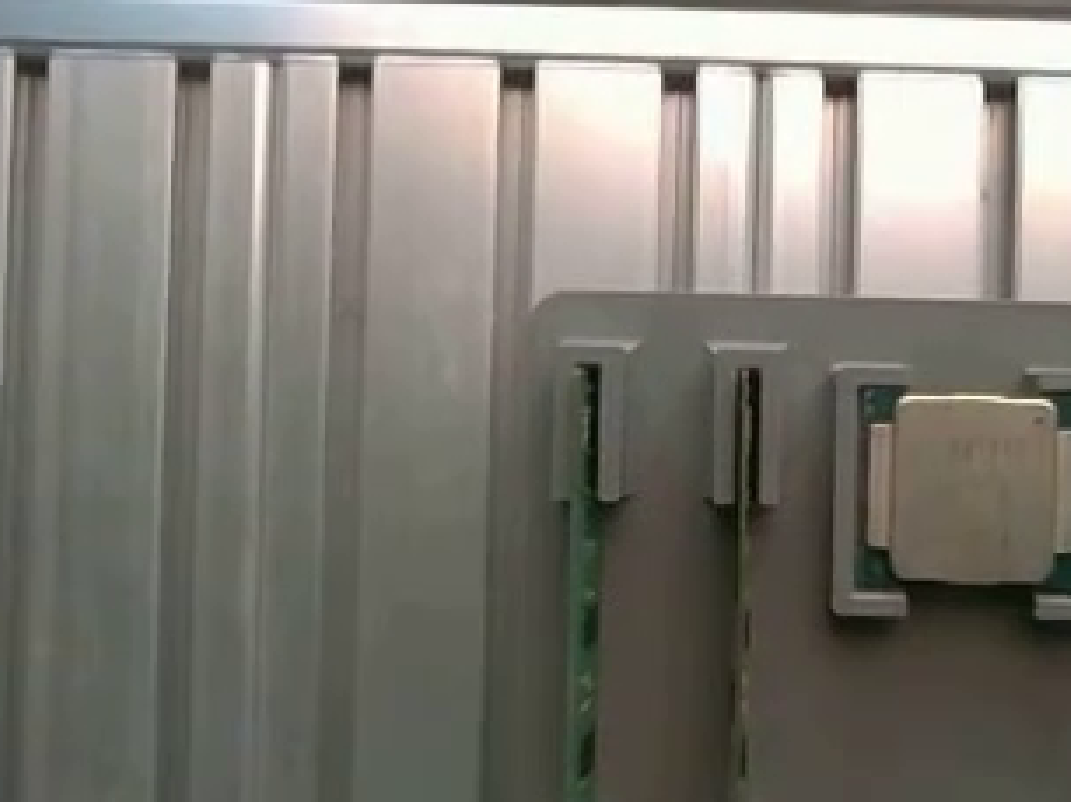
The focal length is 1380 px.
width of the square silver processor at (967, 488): 4 centimetres.
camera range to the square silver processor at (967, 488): 32 centimetres.
